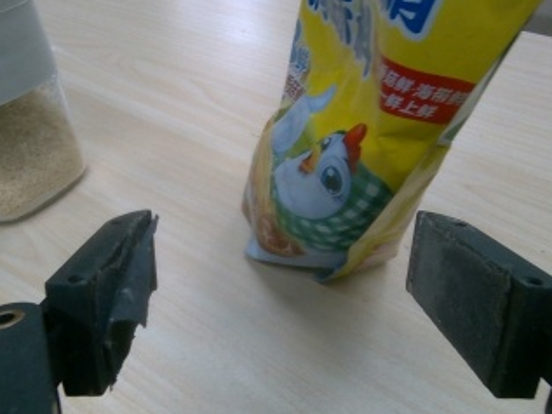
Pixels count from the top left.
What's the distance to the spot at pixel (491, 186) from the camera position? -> 24.2 cm
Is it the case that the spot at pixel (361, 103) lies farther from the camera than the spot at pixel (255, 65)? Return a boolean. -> false
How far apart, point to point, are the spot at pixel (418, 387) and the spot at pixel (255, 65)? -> 28.1 cm
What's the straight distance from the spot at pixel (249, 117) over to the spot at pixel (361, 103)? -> 17.8 cm
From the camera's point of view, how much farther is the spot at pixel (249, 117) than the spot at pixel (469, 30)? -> 20.3 cm
